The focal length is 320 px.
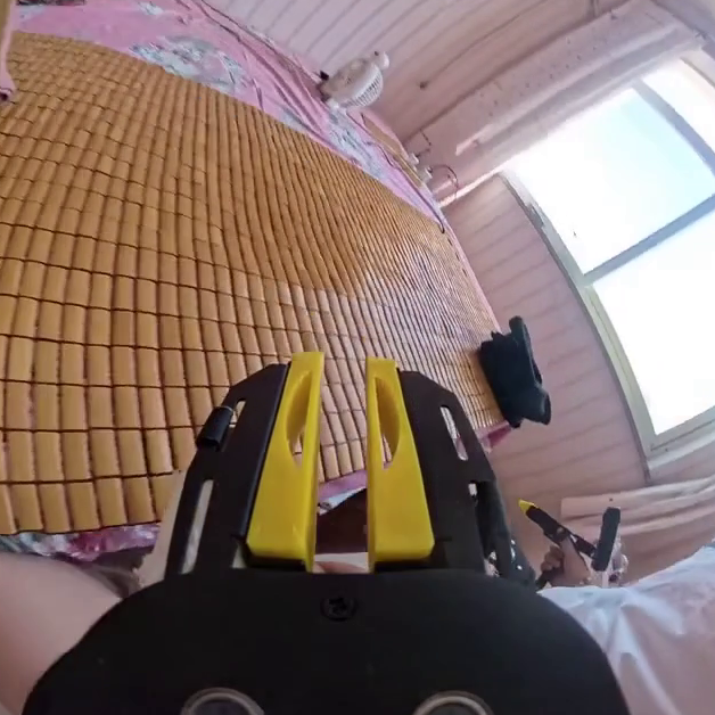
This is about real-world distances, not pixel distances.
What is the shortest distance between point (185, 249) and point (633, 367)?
2047 mm

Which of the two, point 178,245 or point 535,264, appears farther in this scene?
point 535,264

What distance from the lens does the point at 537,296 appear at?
1603 mm

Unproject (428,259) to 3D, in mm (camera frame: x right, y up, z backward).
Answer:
(225, 309, -965)

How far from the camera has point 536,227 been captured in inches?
63.46

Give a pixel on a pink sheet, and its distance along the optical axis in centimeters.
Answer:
(255, 71), 73.9 centimeters

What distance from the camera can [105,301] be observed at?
0.247m

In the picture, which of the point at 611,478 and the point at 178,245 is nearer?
the point at 178,245

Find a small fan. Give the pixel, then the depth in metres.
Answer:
(359, 82), 0.943 metres

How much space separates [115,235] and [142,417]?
20.3cm

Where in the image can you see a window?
(677, 239)

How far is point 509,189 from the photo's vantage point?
1.694 meters

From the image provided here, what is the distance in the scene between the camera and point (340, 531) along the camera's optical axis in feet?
2.016

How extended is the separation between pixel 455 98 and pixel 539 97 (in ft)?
1.926

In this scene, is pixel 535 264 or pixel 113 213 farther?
pixel 535 264

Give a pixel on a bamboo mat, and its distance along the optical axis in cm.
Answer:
(98,273), 24.9 cm

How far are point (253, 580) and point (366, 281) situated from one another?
59.2 centimetres

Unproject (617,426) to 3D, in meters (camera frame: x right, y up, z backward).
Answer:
(1.352, -0.360, -1.318)

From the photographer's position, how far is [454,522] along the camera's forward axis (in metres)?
0.066

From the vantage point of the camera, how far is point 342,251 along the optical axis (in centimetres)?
60.2

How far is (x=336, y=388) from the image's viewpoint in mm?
431
